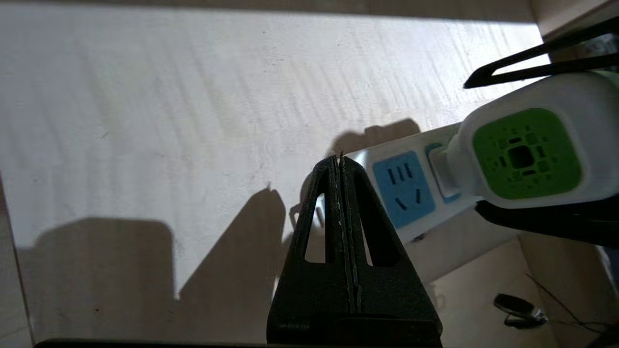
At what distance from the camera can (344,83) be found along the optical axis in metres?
0.211

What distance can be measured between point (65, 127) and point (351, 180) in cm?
12.3

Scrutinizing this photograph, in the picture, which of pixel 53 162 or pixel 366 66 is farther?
pixel 366 66

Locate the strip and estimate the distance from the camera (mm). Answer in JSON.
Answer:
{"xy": [401, 188], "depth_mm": 159}

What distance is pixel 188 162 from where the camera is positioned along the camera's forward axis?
15.4 centimetres

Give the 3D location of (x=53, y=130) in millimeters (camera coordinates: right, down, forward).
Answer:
(-108, -21, 132)

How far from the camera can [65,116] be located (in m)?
0.135

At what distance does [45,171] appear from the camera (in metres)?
0.127

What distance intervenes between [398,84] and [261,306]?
181mm

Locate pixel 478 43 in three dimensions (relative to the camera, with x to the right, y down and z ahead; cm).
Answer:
(16.2, -13.2, 30.1)

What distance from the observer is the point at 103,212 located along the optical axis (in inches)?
5.27

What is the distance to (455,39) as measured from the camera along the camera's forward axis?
0.285 metres

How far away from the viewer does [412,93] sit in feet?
0.792

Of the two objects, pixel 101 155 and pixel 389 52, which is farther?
pixel 389 52

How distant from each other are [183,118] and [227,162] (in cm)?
3.0

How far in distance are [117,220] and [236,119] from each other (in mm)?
75

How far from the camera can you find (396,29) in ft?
0.821

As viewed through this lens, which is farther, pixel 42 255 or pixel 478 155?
pixel 478 155
